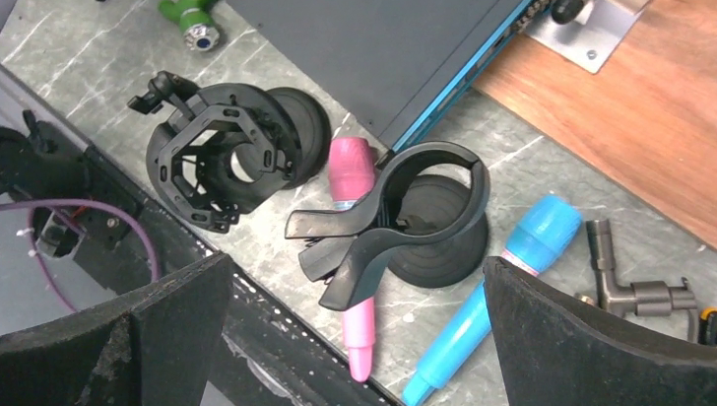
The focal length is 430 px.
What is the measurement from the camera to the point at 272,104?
0.945 feet

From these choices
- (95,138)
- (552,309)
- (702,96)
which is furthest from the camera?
(95,138)

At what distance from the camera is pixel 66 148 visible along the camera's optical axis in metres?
0.55

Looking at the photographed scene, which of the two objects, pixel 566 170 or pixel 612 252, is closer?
pixel 612 252

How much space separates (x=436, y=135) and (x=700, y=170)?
0.23 m

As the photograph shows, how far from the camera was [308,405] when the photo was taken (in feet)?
1.46

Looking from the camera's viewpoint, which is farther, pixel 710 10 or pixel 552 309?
pixel 710 10

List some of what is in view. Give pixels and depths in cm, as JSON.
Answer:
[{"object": "wooden board", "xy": [656, 124], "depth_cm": 35.5}, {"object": "pink microphone", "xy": [352, 172], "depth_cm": 40.4}, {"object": "clip stand", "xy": [395, 217], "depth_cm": 21.6}]

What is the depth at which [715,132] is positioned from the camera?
34.2 centimetres

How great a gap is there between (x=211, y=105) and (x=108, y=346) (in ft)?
0.73

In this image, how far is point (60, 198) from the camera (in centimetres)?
49.9

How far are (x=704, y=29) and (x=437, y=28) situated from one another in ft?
0.73

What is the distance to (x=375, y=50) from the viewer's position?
38.3cm

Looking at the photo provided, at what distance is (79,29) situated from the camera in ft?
1.86

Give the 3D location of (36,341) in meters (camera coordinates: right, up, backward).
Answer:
(-0.055, -0.024, -0.074)

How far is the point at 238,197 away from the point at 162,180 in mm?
62

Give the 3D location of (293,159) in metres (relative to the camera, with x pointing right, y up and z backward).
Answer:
(-0.045, 0.030, -0.298)

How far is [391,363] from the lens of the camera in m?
0.42
